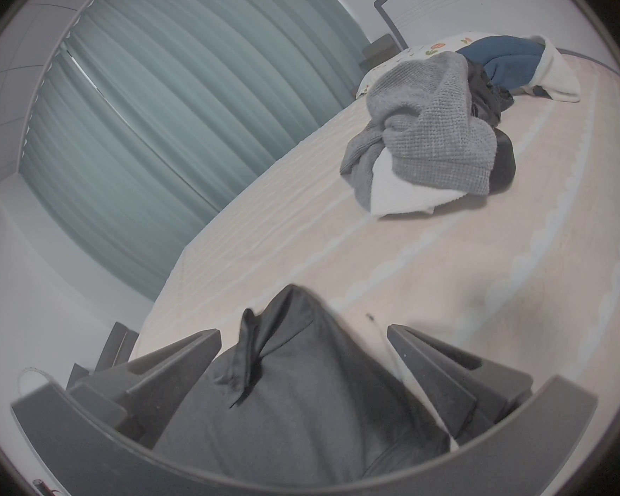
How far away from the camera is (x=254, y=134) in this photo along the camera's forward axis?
3.507ft

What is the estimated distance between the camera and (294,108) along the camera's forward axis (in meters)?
1.025

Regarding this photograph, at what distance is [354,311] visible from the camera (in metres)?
0.153

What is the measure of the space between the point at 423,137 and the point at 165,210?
1.706 meters

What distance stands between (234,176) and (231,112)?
17.81 inches

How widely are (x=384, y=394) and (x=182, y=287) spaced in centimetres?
67.4

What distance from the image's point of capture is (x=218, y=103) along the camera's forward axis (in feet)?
2.934

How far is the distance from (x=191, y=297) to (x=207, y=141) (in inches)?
43.88

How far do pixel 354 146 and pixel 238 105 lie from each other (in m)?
1.164

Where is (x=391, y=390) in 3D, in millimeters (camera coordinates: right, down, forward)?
(50, 87, 90)

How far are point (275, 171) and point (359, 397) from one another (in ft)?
2.710

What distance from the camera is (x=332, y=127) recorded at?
680mm

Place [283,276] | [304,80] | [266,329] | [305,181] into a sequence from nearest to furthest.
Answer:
1. [266,329]
2. [283,276]
3. [305,181]
4. [304,80]

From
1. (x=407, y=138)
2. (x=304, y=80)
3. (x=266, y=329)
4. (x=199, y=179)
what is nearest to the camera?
(x=407, y=138)

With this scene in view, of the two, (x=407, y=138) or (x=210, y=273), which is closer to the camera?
(x=407, y=138)

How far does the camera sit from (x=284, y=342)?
6.56 inches

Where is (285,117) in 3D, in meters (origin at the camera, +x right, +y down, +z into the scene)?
(-0.154, -0.875, 1.048)

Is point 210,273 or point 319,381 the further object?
point 210,273

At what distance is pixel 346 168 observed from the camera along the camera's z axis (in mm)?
273

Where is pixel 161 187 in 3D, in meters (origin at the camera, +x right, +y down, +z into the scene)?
(-1.155, -0.464, 1.108)

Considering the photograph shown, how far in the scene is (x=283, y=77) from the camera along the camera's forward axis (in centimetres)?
88.7

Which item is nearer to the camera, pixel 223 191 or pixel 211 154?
pixel 211 154

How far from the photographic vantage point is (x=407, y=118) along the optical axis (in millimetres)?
131
